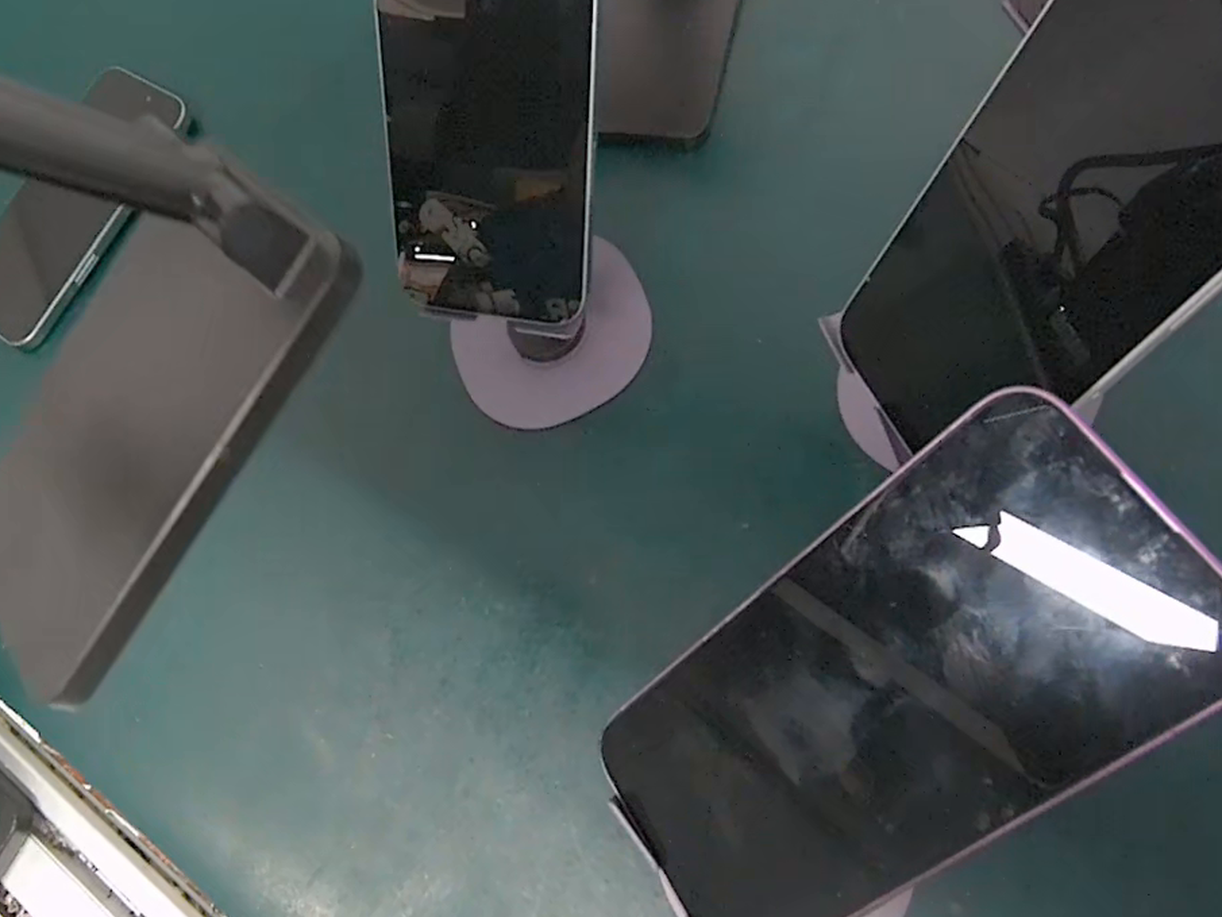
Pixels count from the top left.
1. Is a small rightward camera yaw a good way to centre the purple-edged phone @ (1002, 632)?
Yes.
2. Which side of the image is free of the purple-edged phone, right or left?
Left.
